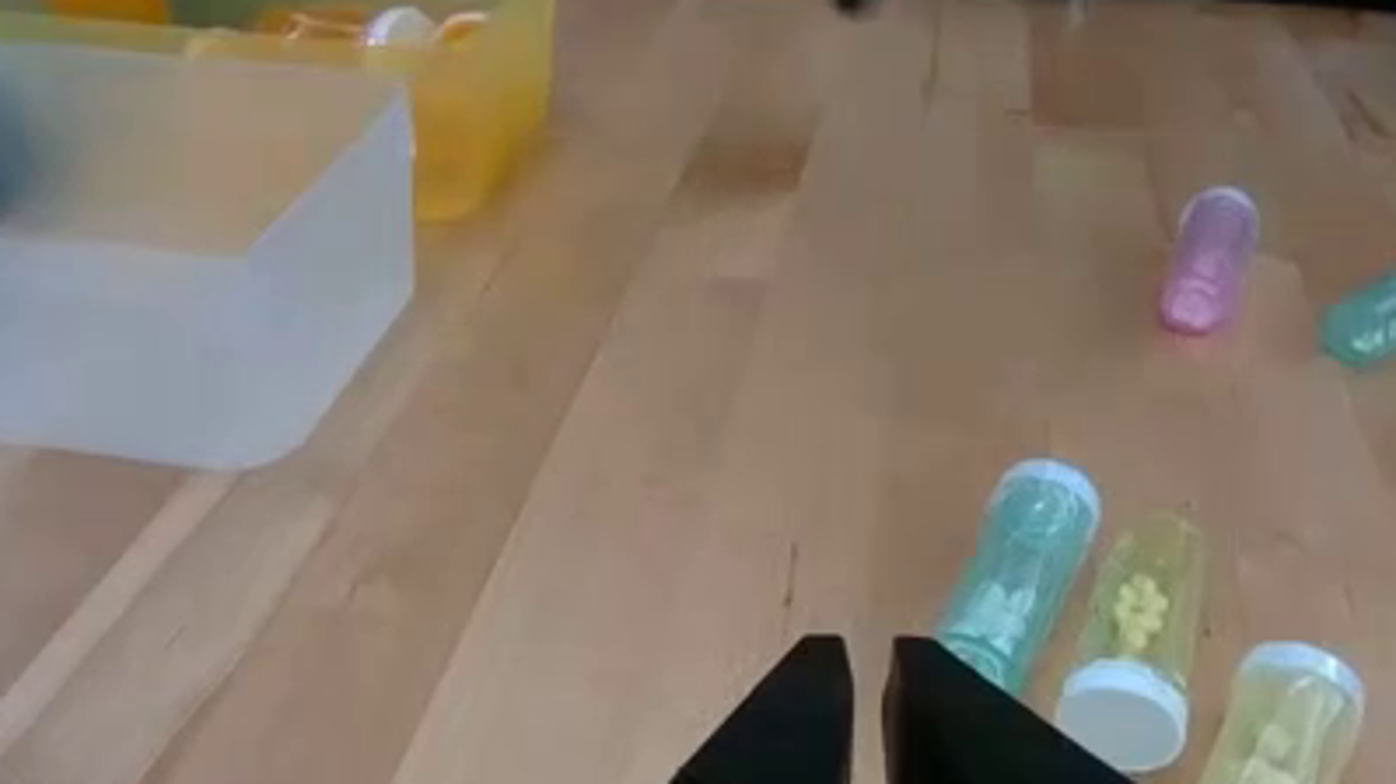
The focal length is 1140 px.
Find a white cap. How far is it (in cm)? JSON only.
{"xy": [1121, 712], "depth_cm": 24.1}
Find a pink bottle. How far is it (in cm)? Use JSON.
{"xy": [1215, 253], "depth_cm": 39.0}
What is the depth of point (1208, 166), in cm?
49.8
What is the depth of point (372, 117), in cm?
36.9
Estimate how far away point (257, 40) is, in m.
0.397
